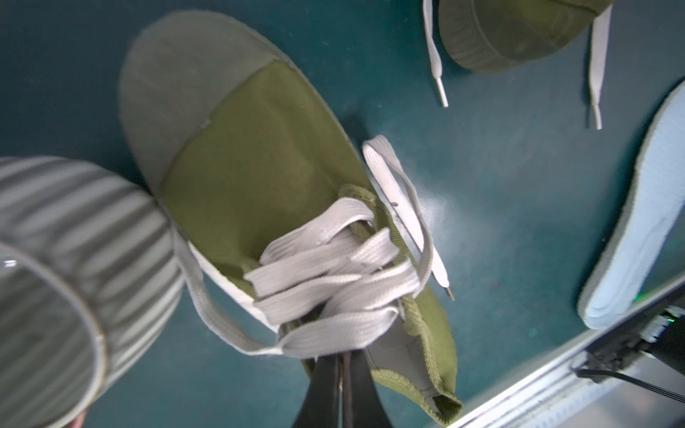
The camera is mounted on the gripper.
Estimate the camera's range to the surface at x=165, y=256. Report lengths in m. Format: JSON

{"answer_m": 0.116}

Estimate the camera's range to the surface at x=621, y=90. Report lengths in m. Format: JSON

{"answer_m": 0.199}

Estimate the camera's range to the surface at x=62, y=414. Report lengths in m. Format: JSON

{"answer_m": 0.089}

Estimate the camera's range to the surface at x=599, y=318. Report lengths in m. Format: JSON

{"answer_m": 0.279}

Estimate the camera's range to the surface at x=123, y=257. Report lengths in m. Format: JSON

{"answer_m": 0.097}

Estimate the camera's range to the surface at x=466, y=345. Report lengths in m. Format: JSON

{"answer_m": 0.251}

